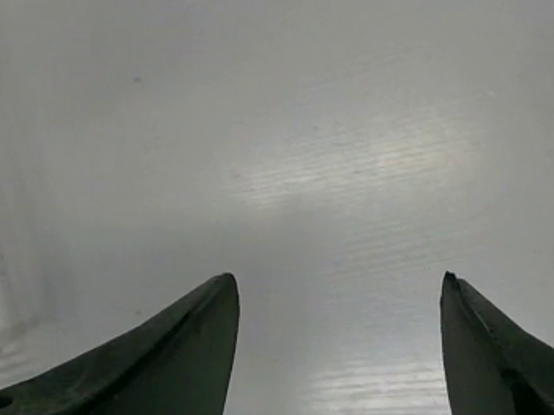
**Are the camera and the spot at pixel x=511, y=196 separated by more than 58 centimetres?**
no

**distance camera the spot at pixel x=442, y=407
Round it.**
about 34 centimetres

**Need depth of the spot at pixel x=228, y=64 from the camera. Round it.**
about 40 centimetres

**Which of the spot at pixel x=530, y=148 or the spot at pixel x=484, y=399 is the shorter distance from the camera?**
the spot at pixel x=484, y=399

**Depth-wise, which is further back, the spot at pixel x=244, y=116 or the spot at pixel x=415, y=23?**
the spot at pixel x=244, y=116

